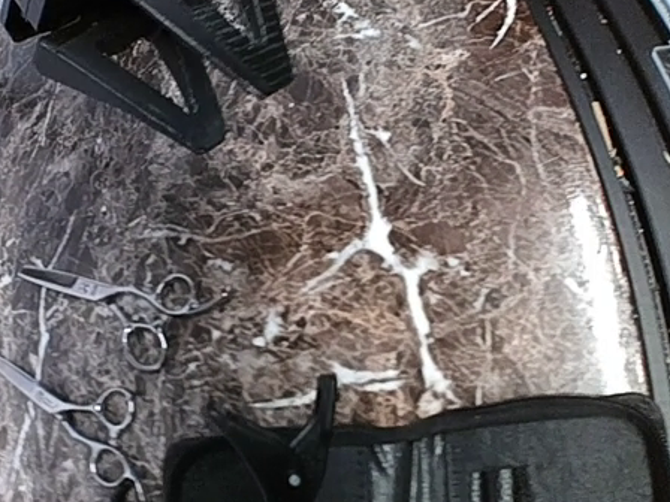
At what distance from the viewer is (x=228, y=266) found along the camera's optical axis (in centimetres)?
26.5

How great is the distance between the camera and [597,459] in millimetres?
171

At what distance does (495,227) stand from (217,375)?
15.2cm

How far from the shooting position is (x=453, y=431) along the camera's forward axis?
19.8 cm

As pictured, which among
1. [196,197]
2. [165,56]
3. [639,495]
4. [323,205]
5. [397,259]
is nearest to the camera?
[639,495]

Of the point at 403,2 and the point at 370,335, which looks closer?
the point at 370,335

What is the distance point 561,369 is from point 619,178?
97mm

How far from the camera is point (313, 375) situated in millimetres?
232

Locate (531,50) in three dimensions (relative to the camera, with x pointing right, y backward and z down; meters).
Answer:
(0.111, -0.259, -0.112)

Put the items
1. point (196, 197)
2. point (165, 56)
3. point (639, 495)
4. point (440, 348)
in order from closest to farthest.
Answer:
point (639, 495), point (165, 56), point (440, 348), point (196, 197)

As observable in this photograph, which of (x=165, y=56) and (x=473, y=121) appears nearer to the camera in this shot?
(x=165, y=56)

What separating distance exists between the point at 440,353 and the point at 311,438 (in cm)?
6.7

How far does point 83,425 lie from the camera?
0.842 ft

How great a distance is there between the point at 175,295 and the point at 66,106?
211mm

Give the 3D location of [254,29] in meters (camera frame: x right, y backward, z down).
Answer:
(-0.024, -0.150, -0.070)

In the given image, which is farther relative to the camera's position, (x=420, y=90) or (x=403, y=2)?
(x=403, y=2)

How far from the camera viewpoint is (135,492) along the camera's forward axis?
0.765 ft

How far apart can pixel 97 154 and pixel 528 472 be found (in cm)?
32.3

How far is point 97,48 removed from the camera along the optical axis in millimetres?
166

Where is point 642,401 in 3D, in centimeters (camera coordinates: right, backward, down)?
(12.2, -17.1, 5.6)

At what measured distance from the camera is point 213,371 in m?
0.246

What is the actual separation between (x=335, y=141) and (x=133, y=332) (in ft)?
0.503

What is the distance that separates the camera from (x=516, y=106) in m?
0.250
